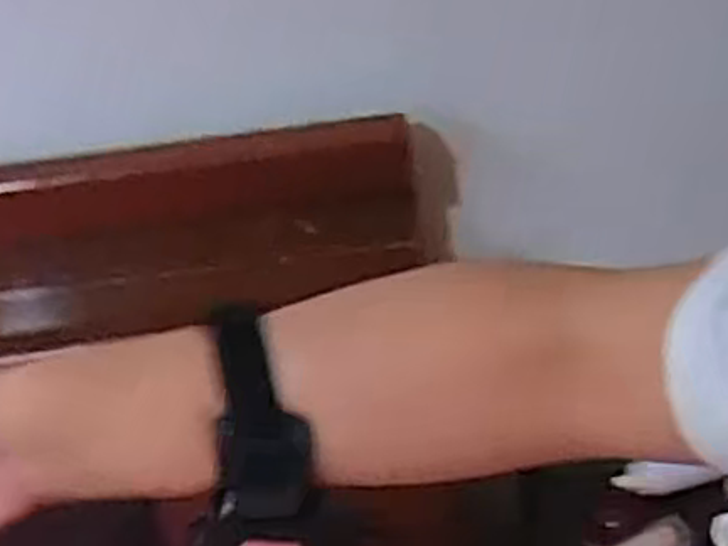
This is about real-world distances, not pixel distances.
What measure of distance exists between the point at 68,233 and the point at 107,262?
0.044 metres

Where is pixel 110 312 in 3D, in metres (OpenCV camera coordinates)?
(-0.212, 0.034, 0.980)

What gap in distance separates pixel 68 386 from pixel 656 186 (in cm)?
54.7

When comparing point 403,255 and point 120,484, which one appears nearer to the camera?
point 120,484

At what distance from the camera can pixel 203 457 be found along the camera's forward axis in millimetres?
436

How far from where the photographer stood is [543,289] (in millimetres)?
436

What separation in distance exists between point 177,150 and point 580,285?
49.2cm

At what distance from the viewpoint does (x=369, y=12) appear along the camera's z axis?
729 mm

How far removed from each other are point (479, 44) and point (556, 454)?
37.0 centimetres

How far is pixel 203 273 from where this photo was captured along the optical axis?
0.976m

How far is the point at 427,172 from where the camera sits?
0.914 m

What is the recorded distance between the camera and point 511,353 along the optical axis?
0.424m

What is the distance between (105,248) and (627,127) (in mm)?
416

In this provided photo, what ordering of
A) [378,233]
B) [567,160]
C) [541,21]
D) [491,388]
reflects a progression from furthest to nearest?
1. [378,233]
2. [567,160]
3. [541,21]
4. [491,388]

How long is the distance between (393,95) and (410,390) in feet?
1.377

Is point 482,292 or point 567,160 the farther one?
point 567,160

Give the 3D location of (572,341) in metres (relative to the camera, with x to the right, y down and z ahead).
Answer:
(0.077, 0.025, 0.420)

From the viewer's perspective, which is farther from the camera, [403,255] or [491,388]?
[403,255]

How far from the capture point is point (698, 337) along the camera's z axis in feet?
1.171

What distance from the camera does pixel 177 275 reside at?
96.8 cm

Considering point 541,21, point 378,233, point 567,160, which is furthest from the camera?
point 378,233

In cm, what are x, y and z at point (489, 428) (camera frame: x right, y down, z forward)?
(4.7, 5.9, 42.9)

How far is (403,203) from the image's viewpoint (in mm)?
938
